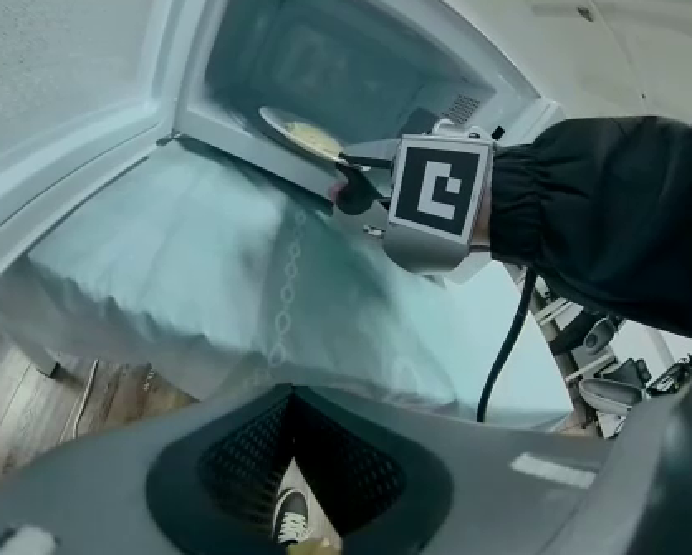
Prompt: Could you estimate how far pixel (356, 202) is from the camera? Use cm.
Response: 22.2 cm

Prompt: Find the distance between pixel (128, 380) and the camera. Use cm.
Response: 55.4 cm

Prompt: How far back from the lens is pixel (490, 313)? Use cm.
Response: 40.8 cm

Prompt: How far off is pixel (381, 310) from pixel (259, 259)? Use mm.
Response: 125 mm

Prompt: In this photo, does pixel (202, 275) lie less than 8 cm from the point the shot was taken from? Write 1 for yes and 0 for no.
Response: 0

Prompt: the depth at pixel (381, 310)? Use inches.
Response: 9.5 in

